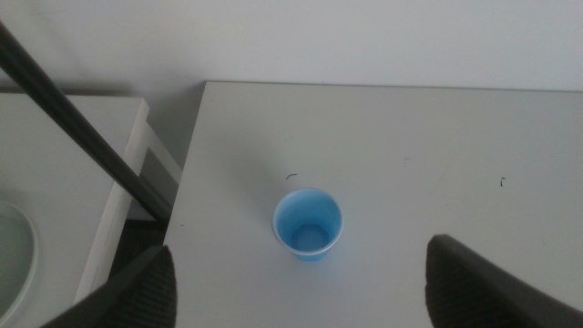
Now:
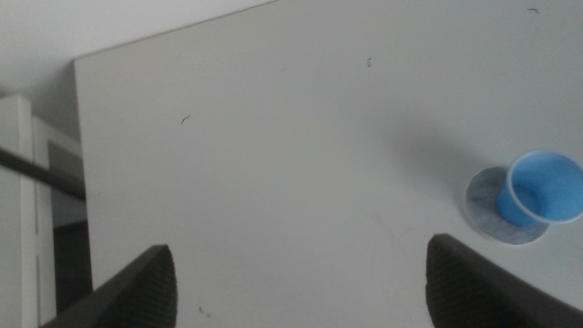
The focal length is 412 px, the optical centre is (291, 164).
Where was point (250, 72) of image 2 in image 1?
[373, 150]
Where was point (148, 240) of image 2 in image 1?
[223, 287]
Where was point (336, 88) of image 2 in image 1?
[460, 197]
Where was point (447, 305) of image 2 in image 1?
on the gripper
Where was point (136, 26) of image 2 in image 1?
[277, 72]
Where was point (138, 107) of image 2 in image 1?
[252, 146]
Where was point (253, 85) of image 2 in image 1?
[373, 163]
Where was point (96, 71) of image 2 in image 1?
[222, 99]
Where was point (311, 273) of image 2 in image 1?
out of view
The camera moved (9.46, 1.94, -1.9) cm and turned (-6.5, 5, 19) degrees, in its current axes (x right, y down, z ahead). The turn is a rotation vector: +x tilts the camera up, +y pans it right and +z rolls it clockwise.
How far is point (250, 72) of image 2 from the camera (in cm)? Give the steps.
Same point in image 1: (373, 150)
Lens distortion: small
With the camera's turn undone = (373, 150) rotated by (6.5, -5, -19) degrees = (321, 84)
Disparity in x = 321 − 250 = 71 px
Pixels from centre = 321 − 291 = 30 px
Depth = (focal length × move right − pixels from centre × move ahead) / disparity = (412 × 9.46 − 30 × (-1.9)) / 71 = (3897.52 − (-57)) / 71 = 3954.52 / 71 = 55.7 cm
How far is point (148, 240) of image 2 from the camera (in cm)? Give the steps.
Same point in image 1: (223, 287)
Lens distortion: small
With the camera's turn undone = (223, 287) rotated by (6.5, -5, -19) degrees = (224, 261)
Disparity in x = 224 − 148 = 76 px
Pixels from centre = 224 − 291 = -67 px
Depth = (focal length × move right − pixels from centre × move ahead) / disparity = (412 × 9.46 − (-67) × (-1.9)) / 76 = (3897.52 − 127.3) / 76 = 3770.22 / 76 = 49.6 cm
